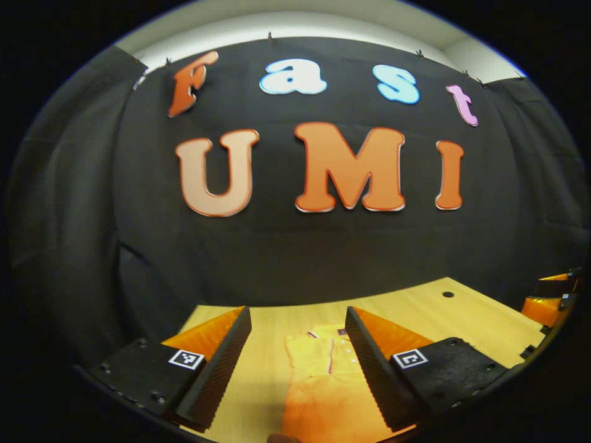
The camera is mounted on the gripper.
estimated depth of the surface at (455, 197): 61 cm.
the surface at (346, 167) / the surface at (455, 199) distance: 51 cm.
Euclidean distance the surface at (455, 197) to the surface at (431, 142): 27 cm.
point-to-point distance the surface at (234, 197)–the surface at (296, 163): 23 cm.
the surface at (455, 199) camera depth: 61 cm.
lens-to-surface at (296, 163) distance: 60 cm.
